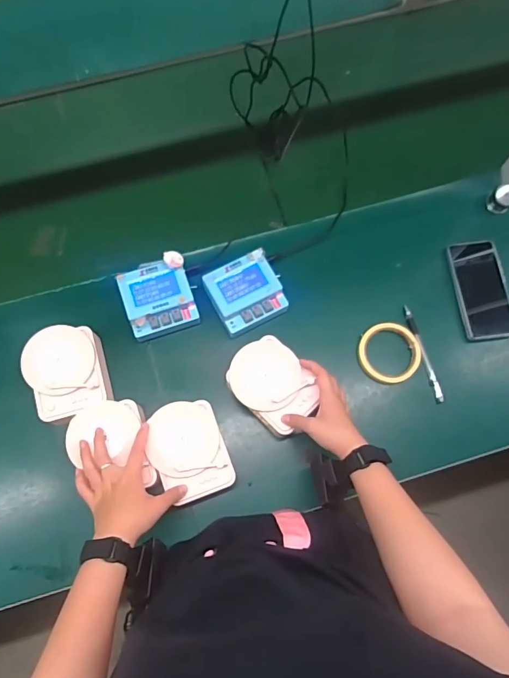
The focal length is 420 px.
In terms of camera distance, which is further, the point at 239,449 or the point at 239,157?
the point at 239,157

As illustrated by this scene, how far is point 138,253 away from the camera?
0.75m

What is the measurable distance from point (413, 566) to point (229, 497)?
0.28 meters

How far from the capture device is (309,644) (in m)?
0.23

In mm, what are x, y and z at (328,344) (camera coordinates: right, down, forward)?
(116, 10, 660)

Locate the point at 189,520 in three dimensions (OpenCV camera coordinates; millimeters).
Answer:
(-90, 253, 559)

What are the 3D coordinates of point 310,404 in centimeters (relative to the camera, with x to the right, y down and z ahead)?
(8.0, 9.4, 59.0)

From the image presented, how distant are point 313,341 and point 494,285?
1.022 feet

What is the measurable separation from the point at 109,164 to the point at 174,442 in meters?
0.52

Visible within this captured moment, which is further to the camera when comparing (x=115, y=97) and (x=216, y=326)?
(x=115, y=97)

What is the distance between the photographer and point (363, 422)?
627 millimetres

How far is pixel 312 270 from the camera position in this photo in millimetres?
691

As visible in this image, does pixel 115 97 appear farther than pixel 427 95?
Yes

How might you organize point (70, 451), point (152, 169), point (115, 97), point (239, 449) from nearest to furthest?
point (70, 451) → point (239, 449) → point (152, 169) → point (115, 97)

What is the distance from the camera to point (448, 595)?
361 mm

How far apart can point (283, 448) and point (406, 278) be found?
347mm

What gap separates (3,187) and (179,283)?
393 millimetres

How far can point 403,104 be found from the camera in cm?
69.8

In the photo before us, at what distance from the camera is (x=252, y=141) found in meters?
0.78

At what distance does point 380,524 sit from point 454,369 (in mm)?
317

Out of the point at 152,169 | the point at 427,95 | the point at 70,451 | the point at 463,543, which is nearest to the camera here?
the point at 70,451

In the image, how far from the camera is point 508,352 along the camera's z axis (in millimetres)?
671

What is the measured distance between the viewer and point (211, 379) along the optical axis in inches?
25.48
